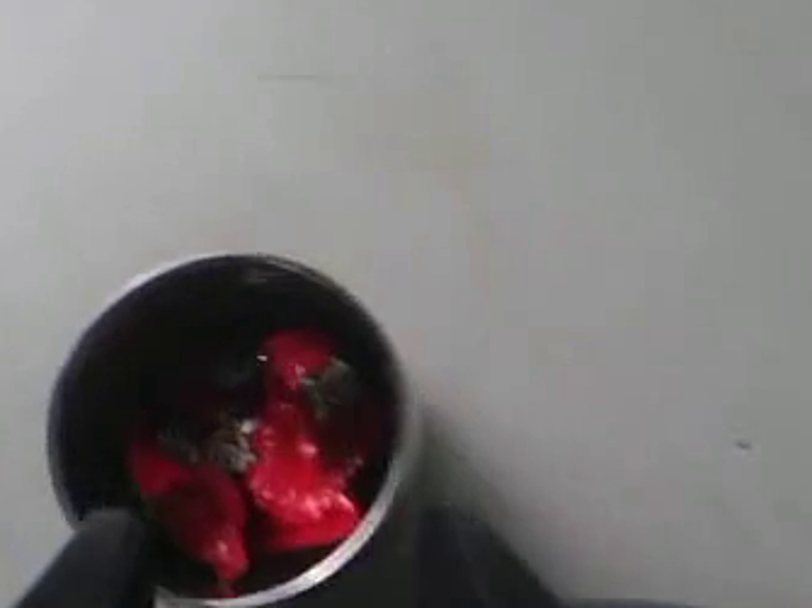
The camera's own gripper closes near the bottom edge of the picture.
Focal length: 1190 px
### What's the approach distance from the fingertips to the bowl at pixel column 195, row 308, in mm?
~120 millimeters.

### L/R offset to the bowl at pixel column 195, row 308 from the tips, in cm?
1.7 centimeters to the left.

